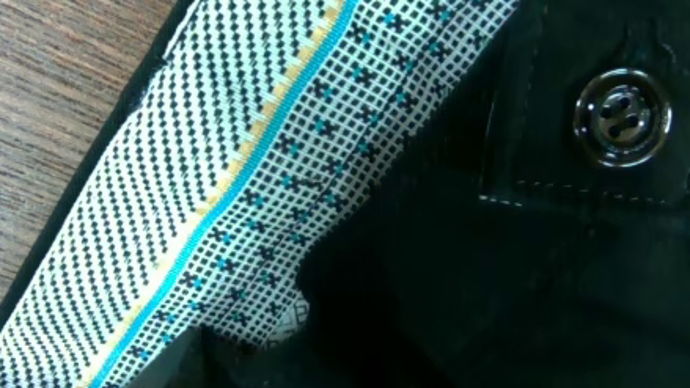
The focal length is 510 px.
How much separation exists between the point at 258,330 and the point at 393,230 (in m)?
0.031

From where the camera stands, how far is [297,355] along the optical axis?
97 mm

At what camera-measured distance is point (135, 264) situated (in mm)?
87

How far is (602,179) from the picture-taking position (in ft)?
0.318

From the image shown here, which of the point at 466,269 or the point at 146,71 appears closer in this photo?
the point at 146,71

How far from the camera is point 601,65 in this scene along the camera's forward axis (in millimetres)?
88

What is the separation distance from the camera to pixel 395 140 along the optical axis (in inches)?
3.44

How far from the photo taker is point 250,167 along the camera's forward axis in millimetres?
83

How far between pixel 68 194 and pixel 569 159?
8.8 centimetres

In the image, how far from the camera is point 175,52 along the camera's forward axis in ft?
0.246

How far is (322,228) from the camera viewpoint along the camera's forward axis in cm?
9.1

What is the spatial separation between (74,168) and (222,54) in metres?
0.032

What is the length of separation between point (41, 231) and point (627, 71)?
10.3 centimetres

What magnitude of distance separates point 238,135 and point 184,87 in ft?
0.037

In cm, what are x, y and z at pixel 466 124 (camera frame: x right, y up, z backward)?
(2.1, 1.2, -9.0)

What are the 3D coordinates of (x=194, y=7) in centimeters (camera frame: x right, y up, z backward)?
(-2.3, 2.8, -7.4)

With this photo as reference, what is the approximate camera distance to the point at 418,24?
3.09 inches

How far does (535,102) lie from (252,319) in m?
0.063

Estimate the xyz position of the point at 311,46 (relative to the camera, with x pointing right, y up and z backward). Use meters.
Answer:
(-0.005, 0.023, -0.077)

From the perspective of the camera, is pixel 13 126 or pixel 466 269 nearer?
pixel 13 126
